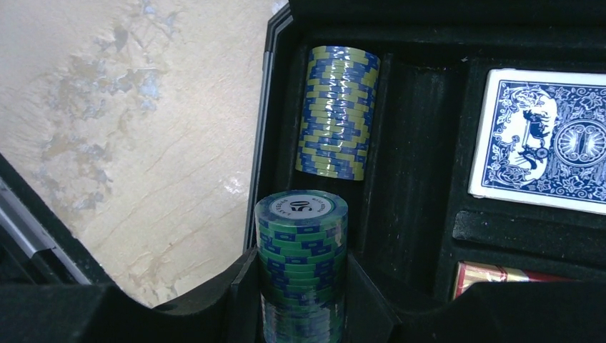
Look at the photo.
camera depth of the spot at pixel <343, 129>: 0.159 m.
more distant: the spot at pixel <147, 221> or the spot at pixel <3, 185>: The spot at pixel <3, 185>.
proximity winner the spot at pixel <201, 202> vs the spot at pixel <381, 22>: The spot at pixel <381, 22>.
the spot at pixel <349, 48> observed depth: 0.155 m.
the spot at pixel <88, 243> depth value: 0.268 m.
